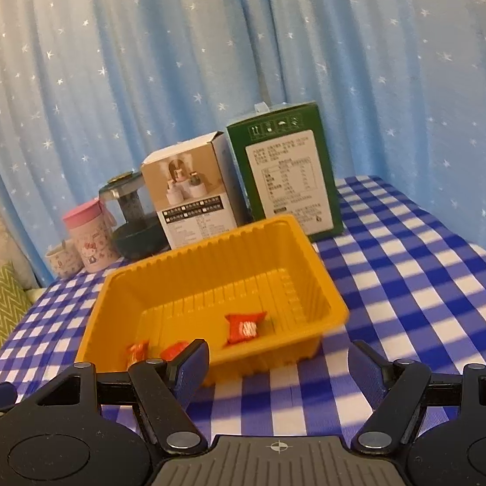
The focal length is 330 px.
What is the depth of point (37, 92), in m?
0.715
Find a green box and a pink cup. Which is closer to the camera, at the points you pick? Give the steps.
Green box: at (280, 149), depth ≈ 42.1 cm
Pink cup: at (86, 224), depth ≈ 58.8 cm
Comparison: 42.1 < 58.8
Closer to the camera: green box
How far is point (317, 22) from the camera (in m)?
0.520
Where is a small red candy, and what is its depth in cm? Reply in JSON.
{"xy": [241, 325], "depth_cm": 33.3}
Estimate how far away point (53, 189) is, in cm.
91.3
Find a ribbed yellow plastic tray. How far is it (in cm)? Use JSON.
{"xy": [171, 297], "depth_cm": 43.5}
